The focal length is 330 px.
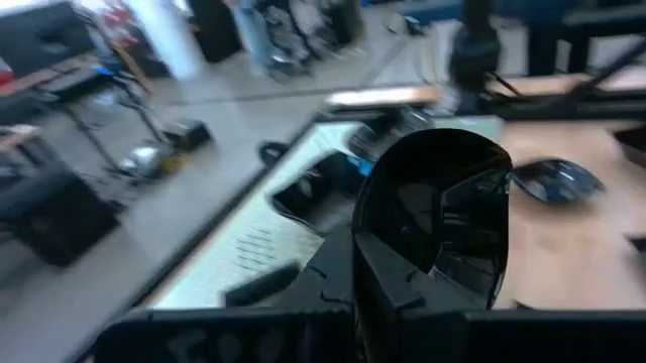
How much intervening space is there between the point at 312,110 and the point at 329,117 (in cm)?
239.7

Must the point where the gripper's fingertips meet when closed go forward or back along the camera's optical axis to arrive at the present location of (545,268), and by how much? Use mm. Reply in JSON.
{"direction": "forward", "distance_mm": 243}

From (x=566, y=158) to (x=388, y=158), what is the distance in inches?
19.02

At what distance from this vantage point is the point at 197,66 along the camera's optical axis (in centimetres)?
532.1

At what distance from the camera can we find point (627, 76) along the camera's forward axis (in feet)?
1.858

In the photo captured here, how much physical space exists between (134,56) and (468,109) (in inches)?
232.36

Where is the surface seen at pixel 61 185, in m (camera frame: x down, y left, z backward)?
(0.003, 1.772, -2.162)

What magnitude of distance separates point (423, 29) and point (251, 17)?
12.176 feet

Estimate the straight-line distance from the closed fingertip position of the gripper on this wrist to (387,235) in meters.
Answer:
0.016

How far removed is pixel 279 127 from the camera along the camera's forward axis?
3042 millimetres

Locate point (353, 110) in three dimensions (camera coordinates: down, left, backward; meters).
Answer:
(-0.184, -0.069, -0.808)

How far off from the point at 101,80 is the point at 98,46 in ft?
0.856

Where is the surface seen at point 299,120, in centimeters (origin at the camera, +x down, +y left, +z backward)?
(-59.5, 24.7, -303.6)

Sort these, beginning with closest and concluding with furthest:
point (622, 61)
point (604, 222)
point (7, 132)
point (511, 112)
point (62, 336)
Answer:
point (604, 222) → point (622, 61) → point (511, 112) → point (62, 336) → point (7, 132)

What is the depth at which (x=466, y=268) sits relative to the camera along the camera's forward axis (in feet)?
0.418

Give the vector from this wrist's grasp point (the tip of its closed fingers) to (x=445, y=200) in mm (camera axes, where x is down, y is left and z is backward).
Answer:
(-13, -37, -20)

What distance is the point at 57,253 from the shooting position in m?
2.171

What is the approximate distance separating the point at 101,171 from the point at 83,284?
1.416 m

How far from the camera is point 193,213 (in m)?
2.323

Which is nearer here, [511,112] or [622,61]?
[622,61]

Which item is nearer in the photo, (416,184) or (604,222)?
(416,184)

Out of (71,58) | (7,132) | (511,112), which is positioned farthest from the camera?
(71,58)

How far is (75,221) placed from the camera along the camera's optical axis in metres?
2.231

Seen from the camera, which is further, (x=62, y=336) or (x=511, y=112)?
(x=62, y=336)

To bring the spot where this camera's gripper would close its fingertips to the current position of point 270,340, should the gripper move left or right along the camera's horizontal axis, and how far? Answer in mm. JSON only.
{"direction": "left", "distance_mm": 16}

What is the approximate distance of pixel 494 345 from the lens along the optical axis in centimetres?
3.7

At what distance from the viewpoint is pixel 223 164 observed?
9.117ft
